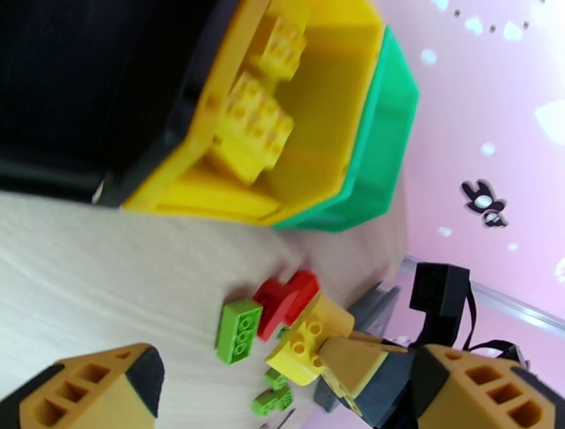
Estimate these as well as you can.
Compute the depth of the surface at (514, 183) in camera coordinates. 15.0 in
What distance is the surface at (308, 329) from the camera at? 7.1 in
In this picture, how far from the camera is the surface at (64, 192)? 4.0 in
Identify whichever of the surface at (212, 92) and the surface at (237, 245) lies farther from the camera. the surface at (237, 245)
Please tell me whether the surface at (299, 127) or the surface at (124, 41) is farther from the camera. the surface at (299, 127)
If you stretched a string from the surface at (514, 183) straight to the surface at (212, 92), how long would it be? 19.8 in
